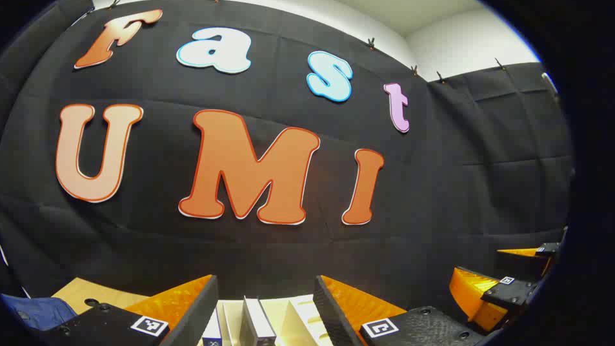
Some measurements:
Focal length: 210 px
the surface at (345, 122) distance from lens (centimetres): 68.9
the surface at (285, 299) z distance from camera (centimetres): 45.5
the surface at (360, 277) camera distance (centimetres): 78.3
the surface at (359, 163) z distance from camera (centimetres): 71.9
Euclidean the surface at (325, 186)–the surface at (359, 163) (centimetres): 16.4
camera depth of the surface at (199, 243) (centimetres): 48.9
